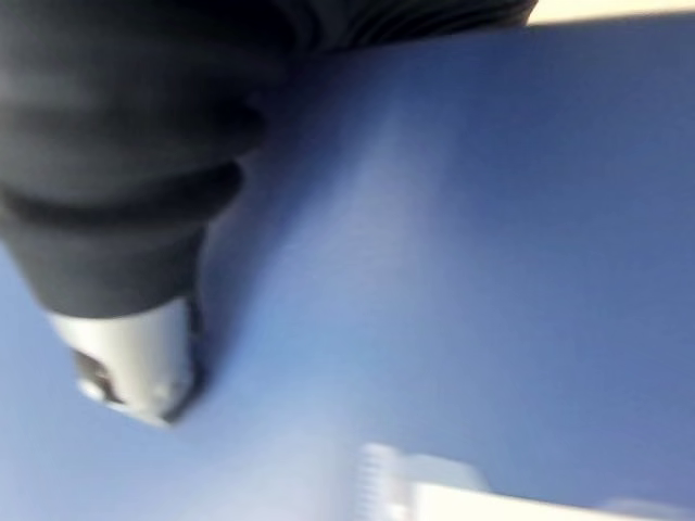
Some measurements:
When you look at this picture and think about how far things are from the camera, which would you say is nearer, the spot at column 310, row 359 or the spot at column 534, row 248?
Going with the spot at column 534, row 248.
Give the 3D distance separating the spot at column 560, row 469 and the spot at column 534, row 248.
I'd say 0.053m.
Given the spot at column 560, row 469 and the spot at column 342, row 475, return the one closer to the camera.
The nearer one is the spot at column 560, row 469.
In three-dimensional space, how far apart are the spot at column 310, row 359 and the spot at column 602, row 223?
The distance is about 0.093m.
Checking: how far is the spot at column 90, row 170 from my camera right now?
It's about 0.083m away.
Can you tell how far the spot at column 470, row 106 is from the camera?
The depth is 0.086m.
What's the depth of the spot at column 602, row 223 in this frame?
0.071m or so.
